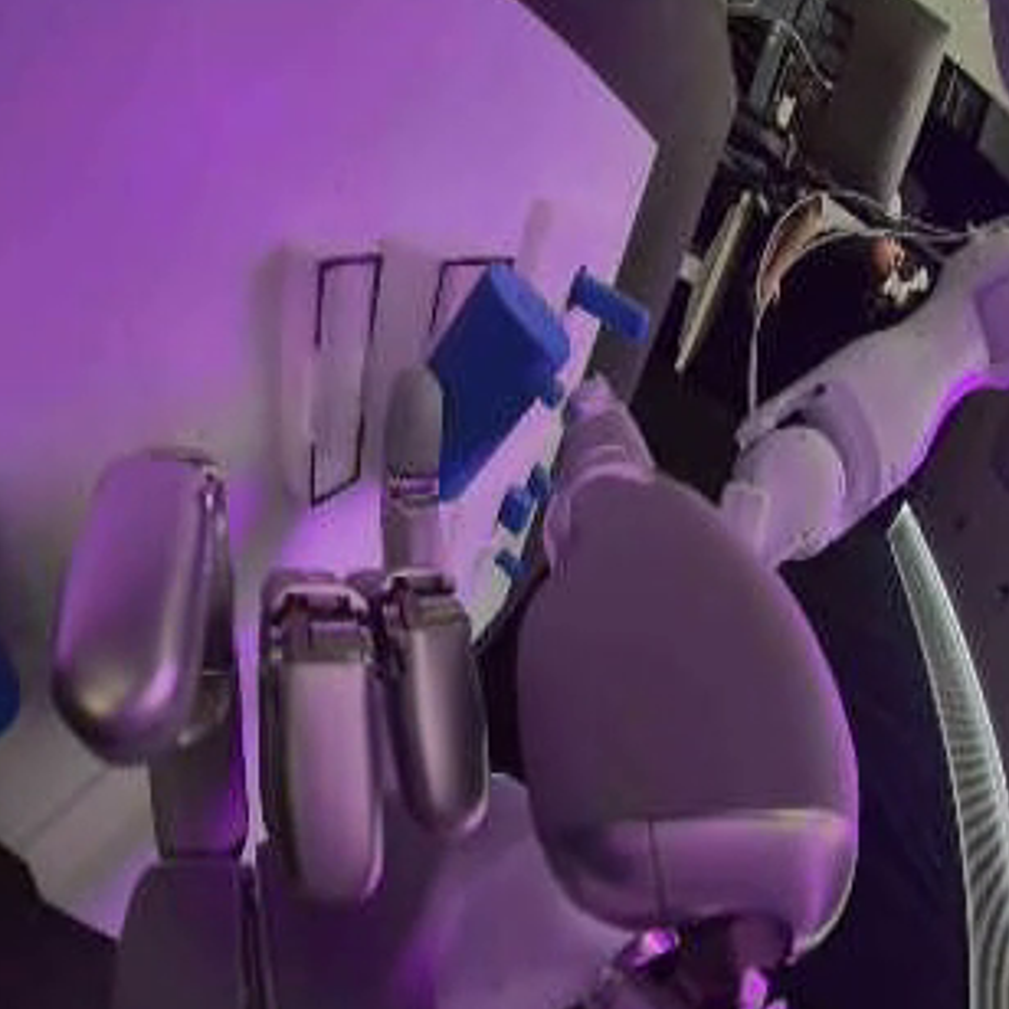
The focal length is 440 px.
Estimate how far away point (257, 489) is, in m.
0.11
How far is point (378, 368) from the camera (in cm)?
11.5
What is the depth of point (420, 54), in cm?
8.8
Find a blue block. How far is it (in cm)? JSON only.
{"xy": [506, 348], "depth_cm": 11.4}
